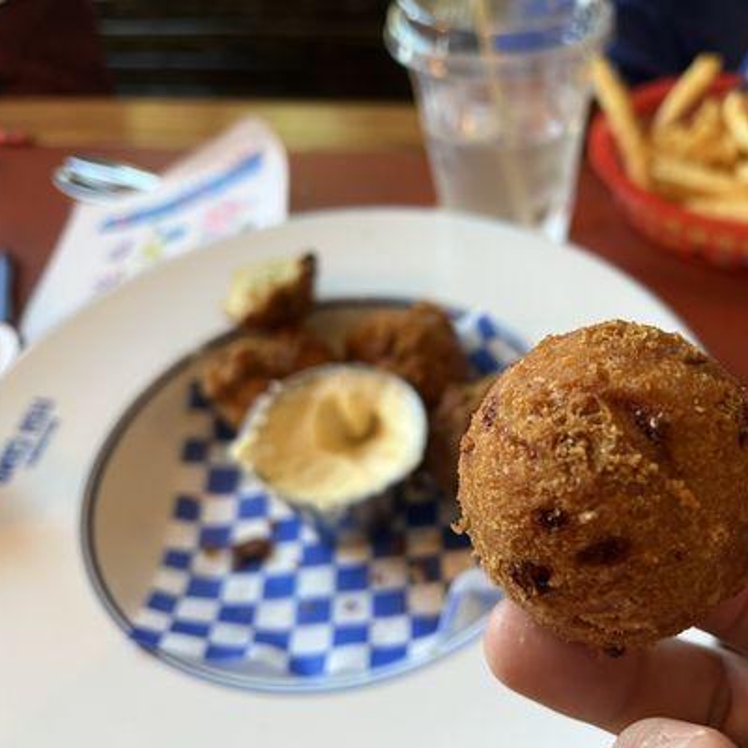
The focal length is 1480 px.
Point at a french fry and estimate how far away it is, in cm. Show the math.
Position in the image: (621, 120)
Edge pixels: (599, 57), (646, 187)
Size in pixels = sqrt((646 - 599)^2 + (187 - 57)^2) = 138 px
Real size ≈ 7.6 cm
Depth = focal length * real size / size in pixels = 1480 * 7.6 / 138 = 81.5 cm
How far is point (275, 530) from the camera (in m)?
0.719
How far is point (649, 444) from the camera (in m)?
0.459
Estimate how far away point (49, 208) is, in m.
0.860
